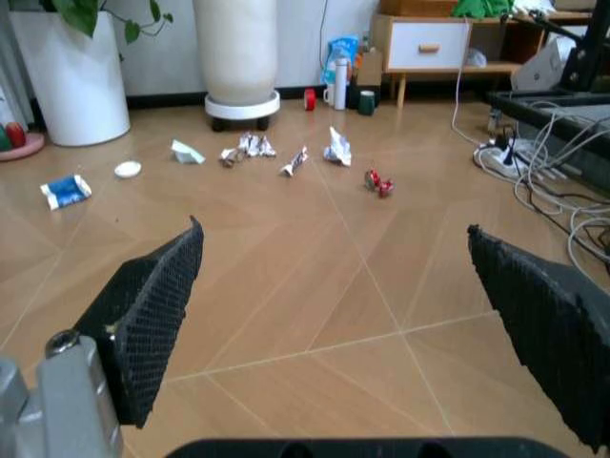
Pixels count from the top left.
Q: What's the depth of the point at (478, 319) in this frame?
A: Around 0.675 m.
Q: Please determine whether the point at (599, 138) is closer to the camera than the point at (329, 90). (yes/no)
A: Yes.
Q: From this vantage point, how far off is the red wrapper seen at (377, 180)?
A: Approximately 1.076 m.
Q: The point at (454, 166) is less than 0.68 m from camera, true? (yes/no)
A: No.
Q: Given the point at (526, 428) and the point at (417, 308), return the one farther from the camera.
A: Farther: the point at (417, 308)
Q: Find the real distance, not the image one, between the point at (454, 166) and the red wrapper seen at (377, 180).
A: The distance is about 0.416 m.
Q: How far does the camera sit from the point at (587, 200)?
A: Looks like 1.037 m.
